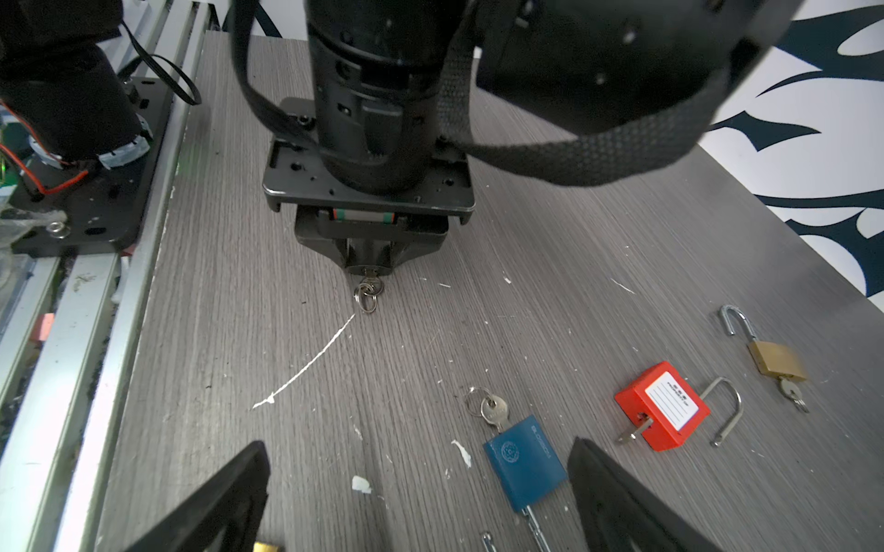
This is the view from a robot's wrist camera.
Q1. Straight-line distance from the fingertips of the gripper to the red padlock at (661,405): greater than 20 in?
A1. No

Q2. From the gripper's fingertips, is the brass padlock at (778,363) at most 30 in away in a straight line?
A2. Yes

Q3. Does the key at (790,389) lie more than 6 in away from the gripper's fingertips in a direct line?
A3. Yes

